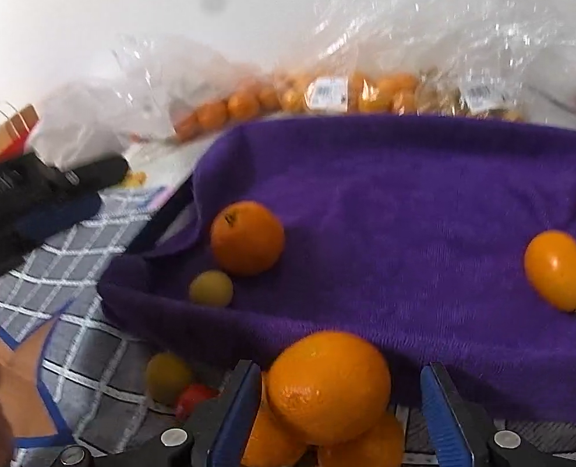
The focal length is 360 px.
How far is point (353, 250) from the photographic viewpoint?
0.671 ft

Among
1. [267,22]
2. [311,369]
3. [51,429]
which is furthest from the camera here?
[267,22]

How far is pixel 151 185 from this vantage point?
0.364 meters

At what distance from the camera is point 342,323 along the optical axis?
16.8 centimetres

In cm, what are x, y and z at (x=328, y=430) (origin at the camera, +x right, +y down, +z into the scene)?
(1.1, 5.9, 9.5)

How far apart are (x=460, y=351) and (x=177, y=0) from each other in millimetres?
582

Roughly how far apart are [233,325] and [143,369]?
0.078 m

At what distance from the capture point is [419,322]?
15.6 cm

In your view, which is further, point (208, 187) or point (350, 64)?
point (350, 64)

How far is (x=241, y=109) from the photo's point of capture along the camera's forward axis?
426 mm

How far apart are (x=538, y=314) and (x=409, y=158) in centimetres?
16.3

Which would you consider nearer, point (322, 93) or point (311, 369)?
point (311, 369)

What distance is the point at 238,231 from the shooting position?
19.2cm

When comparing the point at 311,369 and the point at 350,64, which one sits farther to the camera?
the point at 350,64

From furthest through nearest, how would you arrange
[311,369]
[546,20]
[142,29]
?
[142,29], [546,20], [311,369]

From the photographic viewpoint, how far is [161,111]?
1.273 ft

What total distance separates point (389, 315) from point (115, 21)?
0.659 m

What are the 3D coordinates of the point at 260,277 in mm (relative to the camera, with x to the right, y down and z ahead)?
(-16, 25, 205)

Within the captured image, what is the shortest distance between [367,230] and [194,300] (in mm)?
109

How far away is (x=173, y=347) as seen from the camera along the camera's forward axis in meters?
0.179

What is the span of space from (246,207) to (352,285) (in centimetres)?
7.3

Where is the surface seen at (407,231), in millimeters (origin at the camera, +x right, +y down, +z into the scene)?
(71, -2, 205)

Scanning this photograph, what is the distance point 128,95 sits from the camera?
34.1 centimetres
